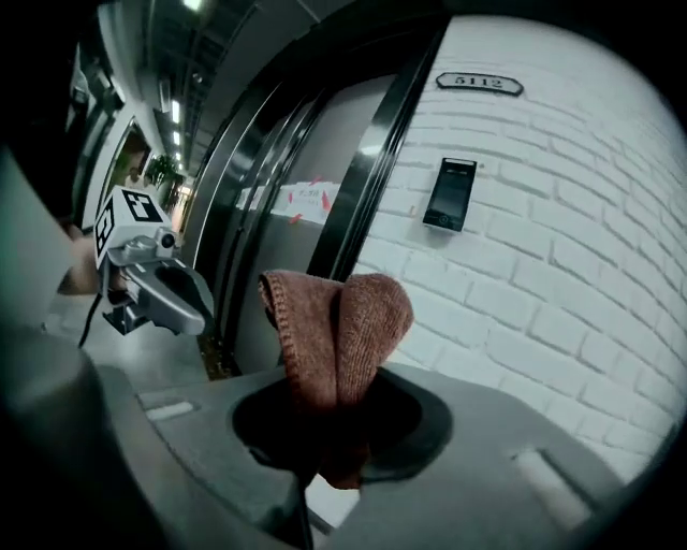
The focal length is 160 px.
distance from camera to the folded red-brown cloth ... 80mm
